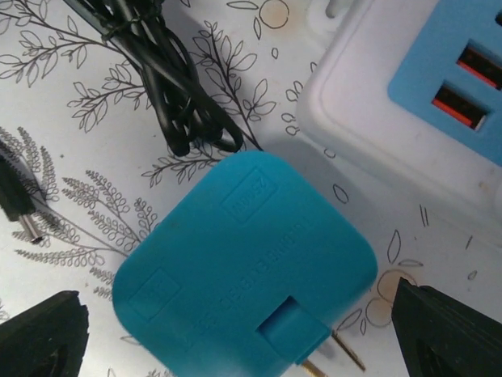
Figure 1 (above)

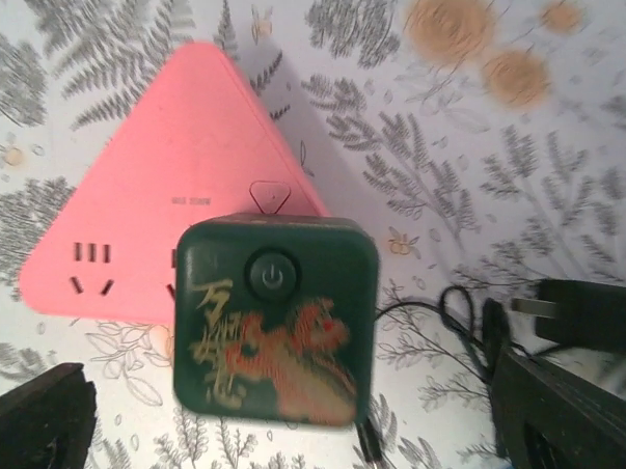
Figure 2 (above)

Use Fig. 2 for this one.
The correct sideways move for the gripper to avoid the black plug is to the left.
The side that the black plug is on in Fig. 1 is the left.
